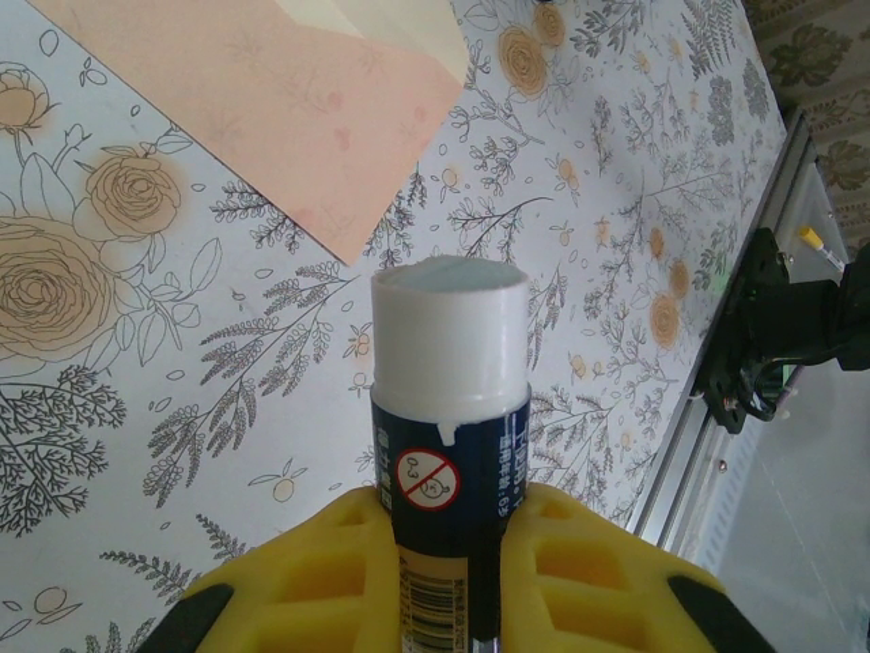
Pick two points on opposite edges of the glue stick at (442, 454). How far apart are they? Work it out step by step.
True size ≈ 2.3 cm
Opposite edges: (375, 454), (526, 454)
Size in the image = 526 - 375 = 151 px
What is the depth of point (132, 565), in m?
0.166
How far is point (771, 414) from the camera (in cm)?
47.0
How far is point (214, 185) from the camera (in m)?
0.188
